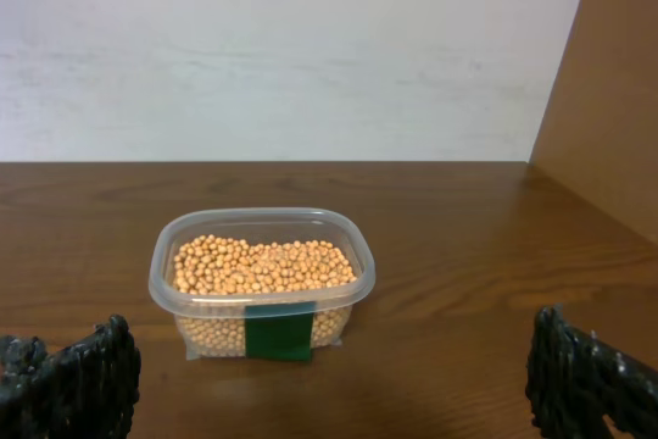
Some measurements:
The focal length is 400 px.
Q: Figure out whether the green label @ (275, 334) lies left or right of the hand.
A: Left!
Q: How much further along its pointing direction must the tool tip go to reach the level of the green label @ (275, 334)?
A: Around 14.2 cm to go.
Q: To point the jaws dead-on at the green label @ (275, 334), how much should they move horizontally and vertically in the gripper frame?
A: Move the gripper 3.5 cm to the left and 11.6 cm down.
